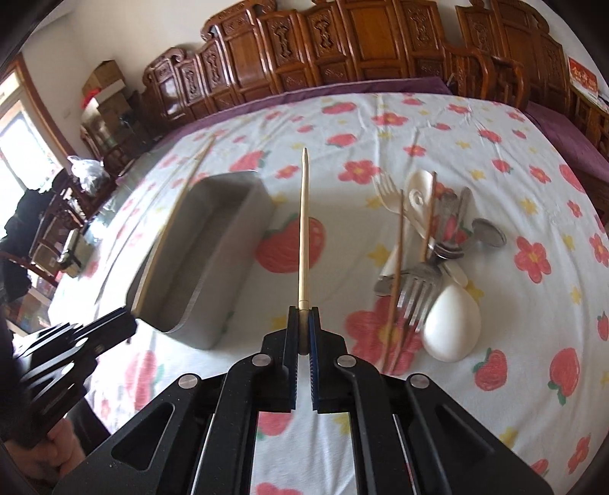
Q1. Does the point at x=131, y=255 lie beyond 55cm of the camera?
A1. no

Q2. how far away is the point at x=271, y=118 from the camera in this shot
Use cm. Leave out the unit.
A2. 50.8

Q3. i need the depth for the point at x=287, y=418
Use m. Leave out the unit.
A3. 0.154

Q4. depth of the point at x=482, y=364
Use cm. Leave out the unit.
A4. 13.0

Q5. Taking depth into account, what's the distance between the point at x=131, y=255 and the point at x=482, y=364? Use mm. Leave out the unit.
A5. 522

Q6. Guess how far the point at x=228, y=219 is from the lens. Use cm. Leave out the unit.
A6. 31.0

